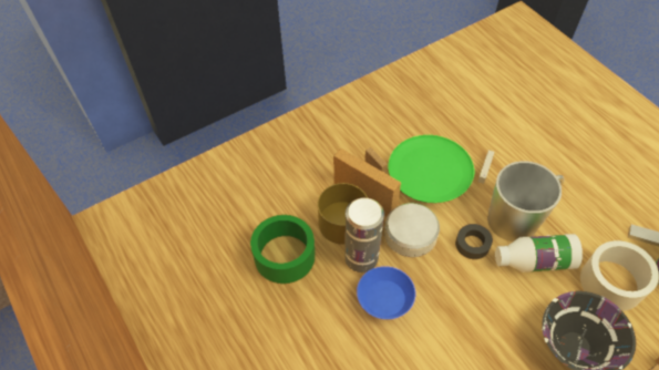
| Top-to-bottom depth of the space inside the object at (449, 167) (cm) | 1.1 |
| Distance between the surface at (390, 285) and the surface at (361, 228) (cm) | 13.7 |
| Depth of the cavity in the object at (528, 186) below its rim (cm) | 9.2 |
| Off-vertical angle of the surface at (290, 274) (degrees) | 0 |
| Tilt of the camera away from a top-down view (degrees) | 37 |
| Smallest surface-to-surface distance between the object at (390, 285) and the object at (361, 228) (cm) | 0.7 |
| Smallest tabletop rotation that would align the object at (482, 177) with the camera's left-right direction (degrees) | 68 |
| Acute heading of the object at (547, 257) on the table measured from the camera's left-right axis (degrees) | 4 |
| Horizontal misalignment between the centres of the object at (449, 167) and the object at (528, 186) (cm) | 16.2 |
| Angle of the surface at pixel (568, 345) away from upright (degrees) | 89 |
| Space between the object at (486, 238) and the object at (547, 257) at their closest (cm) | 0.9 |
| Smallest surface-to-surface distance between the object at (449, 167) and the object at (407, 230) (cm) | 2.0 |
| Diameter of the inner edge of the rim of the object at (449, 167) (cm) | 14.3 |
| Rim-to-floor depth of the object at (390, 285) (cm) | 2.0 |
